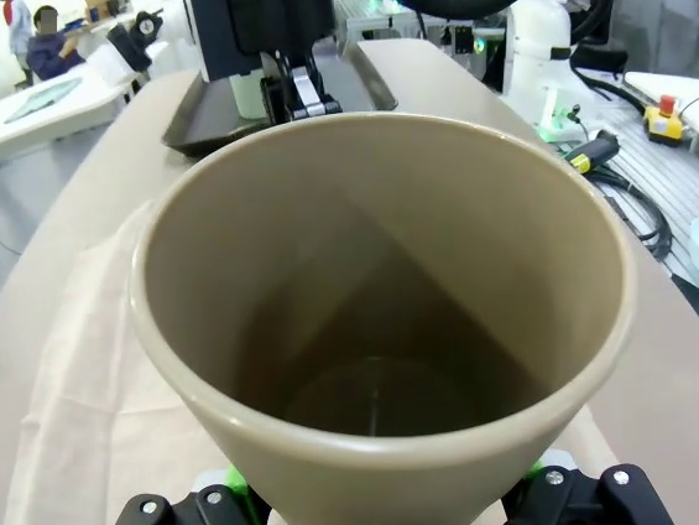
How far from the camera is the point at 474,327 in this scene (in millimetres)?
134

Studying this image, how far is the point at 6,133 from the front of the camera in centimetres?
86.8

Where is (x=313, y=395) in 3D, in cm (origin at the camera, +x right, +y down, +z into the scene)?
(-1.2, 4.6, 15.1)

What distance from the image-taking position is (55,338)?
0.977 ft

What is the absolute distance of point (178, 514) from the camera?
91mm

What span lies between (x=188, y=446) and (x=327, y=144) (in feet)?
0.620

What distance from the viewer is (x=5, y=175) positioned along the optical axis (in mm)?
2804

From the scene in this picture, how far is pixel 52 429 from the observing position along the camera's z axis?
21.2cm

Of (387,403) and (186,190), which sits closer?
(186,190)

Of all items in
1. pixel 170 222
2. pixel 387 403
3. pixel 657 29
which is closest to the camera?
pixel 170 222

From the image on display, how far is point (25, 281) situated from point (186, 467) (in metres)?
0.283

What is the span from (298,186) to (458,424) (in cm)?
9.1

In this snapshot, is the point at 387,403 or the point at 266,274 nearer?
the point at 266,274

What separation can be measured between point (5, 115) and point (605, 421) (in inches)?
59.04

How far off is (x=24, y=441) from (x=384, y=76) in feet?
2.211

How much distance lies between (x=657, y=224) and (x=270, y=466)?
0.690 m

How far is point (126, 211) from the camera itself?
431 mm

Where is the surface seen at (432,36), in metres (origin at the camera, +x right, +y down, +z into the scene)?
(0.445, -1.222, 2.198)

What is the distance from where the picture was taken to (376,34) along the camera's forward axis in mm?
2204

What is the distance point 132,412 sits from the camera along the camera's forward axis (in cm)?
23.8

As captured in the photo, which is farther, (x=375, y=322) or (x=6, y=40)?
(x=6, y=40)

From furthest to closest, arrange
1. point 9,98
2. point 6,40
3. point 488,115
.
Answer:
point 6,40, point 9,98, point 488,115

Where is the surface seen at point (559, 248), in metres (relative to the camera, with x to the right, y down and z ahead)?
(0.049, -0.003, 0.097)
